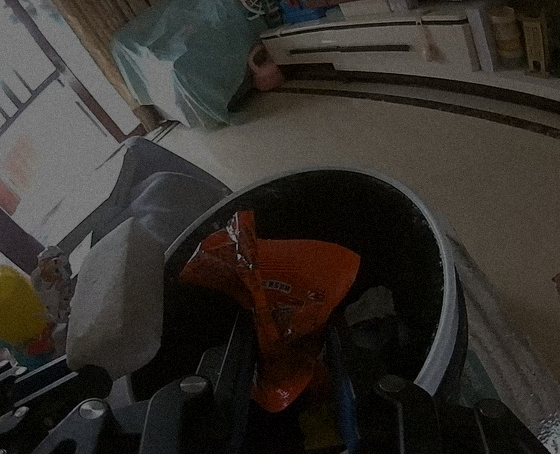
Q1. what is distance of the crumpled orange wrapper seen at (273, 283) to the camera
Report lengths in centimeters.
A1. around 11.8 centimeters

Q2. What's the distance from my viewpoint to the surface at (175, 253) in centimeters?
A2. around 23.9 centimeters

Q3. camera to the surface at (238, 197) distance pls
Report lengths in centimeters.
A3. around 24.7 centimeters

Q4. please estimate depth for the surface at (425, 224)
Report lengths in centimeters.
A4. around 15.4 centimeters

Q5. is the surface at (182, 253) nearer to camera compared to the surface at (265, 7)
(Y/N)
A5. Y

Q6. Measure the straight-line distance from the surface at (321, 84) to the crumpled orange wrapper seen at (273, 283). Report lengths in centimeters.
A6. around 155.7 centimeters

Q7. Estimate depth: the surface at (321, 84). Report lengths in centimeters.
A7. around 149.9 centimeters

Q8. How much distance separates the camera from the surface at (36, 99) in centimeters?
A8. around 263.5 centimeters

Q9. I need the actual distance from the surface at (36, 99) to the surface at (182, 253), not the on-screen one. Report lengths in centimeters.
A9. around 366.1 centimeters

